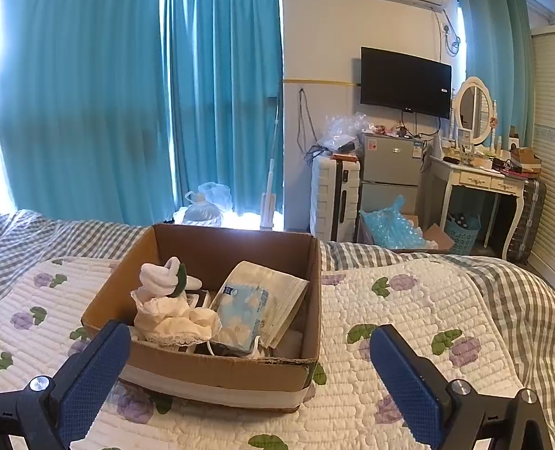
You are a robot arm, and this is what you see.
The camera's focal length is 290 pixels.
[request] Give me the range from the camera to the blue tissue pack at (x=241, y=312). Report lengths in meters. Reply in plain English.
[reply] I'd say 0.3 m.
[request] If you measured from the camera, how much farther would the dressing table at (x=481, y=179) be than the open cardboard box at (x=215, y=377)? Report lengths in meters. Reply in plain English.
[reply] About 1.4 m further away.
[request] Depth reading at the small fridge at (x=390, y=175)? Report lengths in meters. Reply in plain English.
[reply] Roughly 1.7 m.
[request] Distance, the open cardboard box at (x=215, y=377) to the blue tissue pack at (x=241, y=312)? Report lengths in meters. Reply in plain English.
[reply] Best guess: 0.1 m.
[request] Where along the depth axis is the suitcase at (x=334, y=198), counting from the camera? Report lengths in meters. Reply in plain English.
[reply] It's about 1.8 m away.
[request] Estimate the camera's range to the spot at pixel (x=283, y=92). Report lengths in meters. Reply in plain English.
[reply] Estimated at 2.0 m.
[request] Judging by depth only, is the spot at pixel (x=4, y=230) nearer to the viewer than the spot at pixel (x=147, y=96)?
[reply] yep
